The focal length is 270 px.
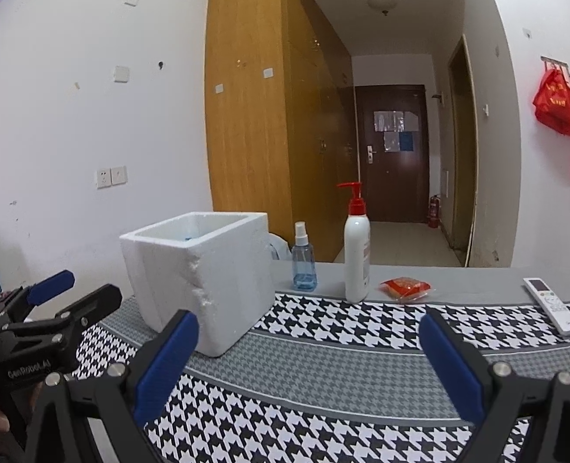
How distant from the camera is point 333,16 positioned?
2.12 metres

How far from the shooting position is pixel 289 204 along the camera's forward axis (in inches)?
61.74

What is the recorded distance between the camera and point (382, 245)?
2.84 m

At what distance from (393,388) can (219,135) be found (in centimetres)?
169.3

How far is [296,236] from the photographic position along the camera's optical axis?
1.581 feet

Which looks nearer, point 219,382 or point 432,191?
point 219,382

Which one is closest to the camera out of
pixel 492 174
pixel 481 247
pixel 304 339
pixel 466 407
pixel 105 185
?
pixel 466 407

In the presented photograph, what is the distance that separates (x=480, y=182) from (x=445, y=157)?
1474 mm

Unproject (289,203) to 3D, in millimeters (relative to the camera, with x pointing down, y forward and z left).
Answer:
(-165, 1566, -26)

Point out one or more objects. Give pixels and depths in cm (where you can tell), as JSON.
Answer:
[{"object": "blue spray bottle", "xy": [303, 261], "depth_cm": 48.6}, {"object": "small red soft packet", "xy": [405, 287], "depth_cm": 41.3}, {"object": "box", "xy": [203, 279], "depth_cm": 29.9}, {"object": "white pump bottle", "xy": [356, 253], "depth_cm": 40.8}, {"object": "white remote", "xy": [553, 305]}]

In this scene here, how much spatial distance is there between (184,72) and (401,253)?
8.284 feet

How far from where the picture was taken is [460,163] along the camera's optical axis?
2.22 meters

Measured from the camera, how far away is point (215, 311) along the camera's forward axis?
31.7cm

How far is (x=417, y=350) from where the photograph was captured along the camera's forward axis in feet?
0.95

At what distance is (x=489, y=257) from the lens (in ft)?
4.44

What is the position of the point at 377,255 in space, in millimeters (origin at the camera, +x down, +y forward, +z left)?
(244, 2577, -935)

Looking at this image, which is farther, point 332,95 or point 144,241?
point 332,95

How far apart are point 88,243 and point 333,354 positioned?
3.809 feet
